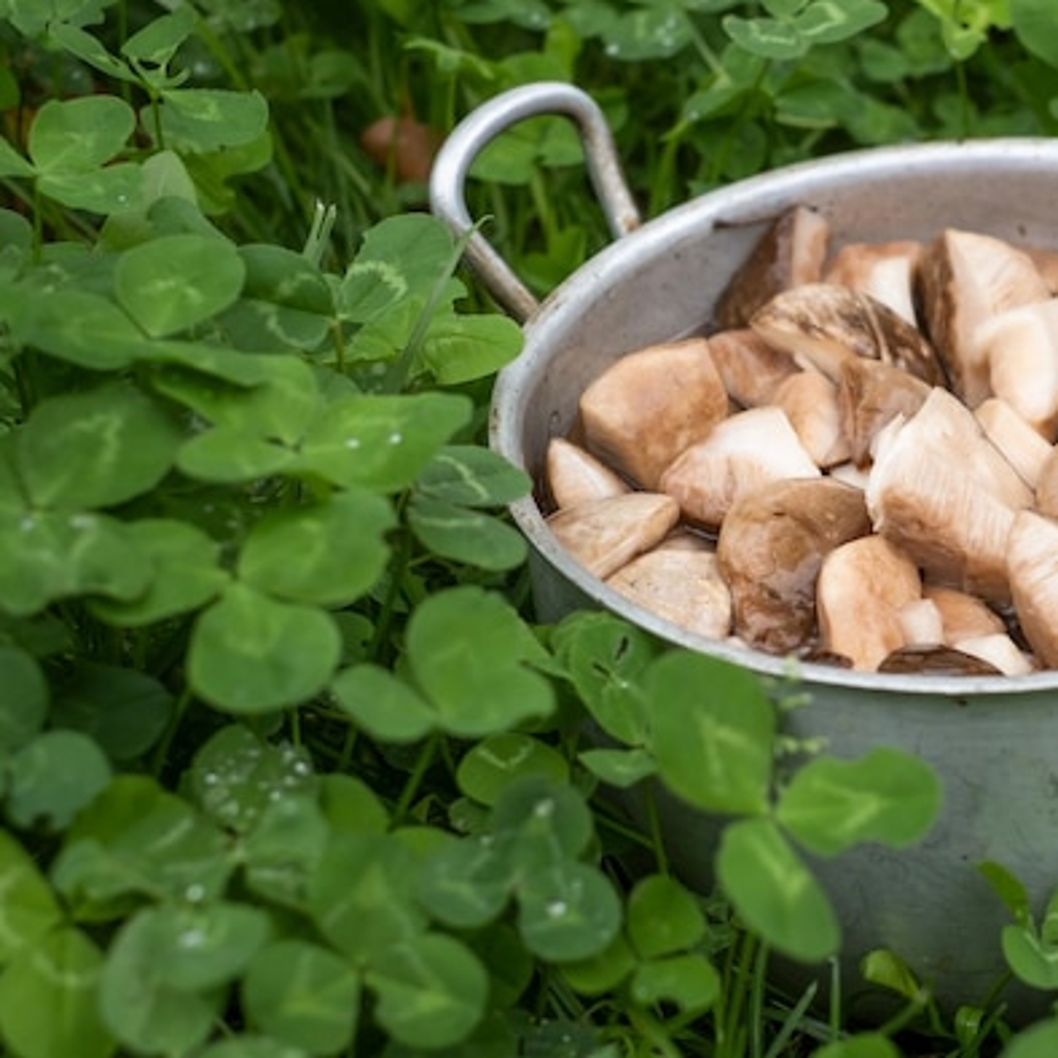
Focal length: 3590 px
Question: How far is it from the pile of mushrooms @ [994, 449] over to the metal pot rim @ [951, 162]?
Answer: Best guess: 0.115 m.

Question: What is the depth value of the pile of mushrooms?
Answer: I'd say 0.899 m.

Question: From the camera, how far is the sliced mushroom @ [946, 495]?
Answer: 0.864 m or so.

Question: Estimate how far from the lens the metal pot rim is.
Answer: Around 0.981 m.

